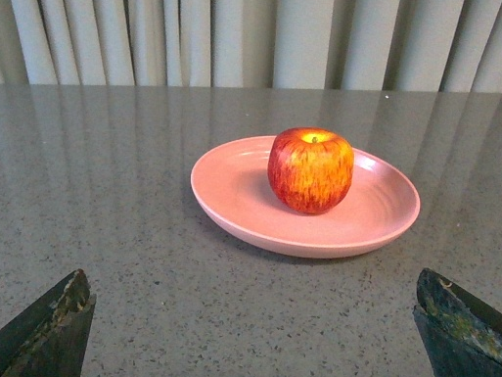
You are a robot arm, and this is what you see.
How much jaw opening does the apple require? No need to be exact. Answer: ~0.07 m
Estimate the distance between the camera and the plate. No need to be exact. Answer: ~0.37 m
Looking at this photo, what's the depth of the apple? No need to be exact. Answer: ~0.30 m
